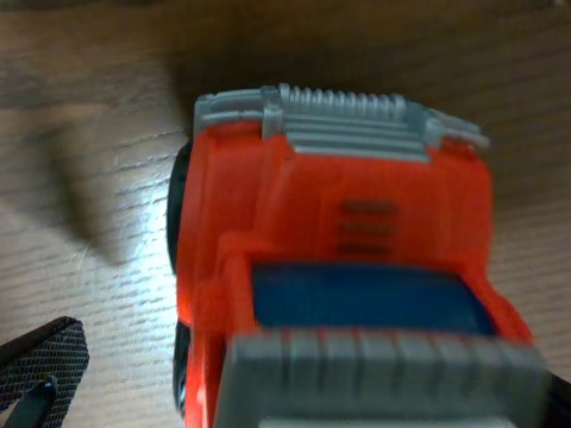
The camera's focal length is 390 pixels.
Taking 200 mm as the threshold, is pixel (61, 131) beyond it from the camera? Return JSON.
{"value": false}
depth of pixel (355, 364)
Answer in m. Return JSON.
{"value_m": 0.056}
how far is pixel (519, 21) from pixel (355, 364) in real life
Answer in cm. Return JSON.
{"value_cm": 8.6}
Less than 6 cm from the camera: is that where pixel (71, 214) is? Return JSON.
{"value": false}
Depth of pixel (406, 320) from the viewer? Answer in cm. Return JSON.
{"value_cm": 6.4}
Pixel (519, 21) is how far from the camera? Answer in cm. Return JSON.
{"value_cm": 9.1}
